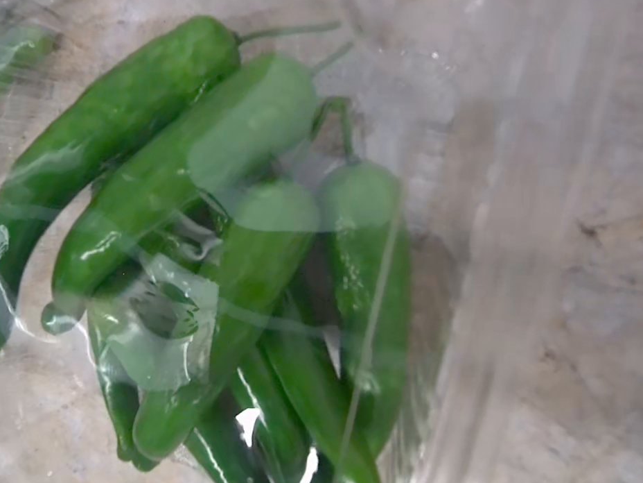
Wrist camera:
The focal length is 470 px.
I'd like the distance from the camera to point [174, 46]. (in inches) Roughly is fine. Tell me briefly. Along the camera's viewing axis, point [174, 46] is 4 in out.
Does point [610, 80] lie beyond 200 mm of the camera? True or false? false
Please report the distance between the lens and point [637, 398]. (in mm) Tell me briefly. Point [637, 398] appears at a camera distance of 131 mm.
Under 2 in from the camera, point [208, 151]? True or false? false
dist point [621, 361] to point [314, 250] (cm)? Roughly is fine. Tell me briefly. Point [621, 361] and point [314, 250] are 8 cm apart.
